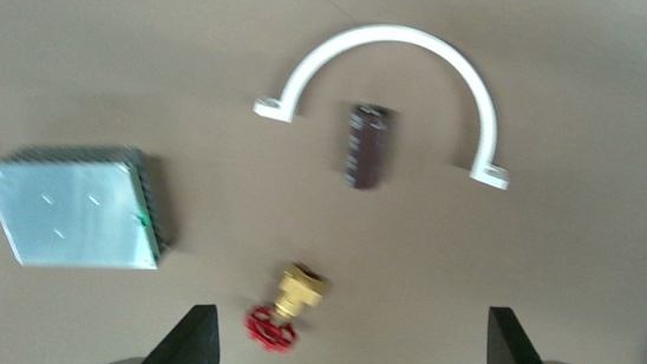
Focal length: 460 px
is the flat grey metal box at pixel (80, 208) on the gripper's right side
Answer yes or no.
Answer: No
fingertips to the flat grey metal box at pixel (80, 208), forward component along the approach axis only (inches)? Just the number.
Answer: 8.3
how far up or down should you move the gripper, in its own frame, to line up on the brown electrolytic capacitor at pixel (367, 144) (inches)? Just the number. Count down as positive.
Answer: -2.2
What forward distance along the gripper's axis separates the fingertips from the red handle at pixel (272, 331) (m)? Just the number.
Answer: 0.246
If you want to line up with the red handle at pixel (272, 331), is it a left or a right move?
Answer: left
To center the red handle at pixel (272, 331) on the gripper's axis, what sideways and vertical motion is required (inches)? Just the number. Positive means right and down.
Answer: [-3.6, 4.7]
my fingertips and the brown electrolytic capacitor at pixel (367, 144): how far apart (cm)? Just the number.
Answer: 19.6
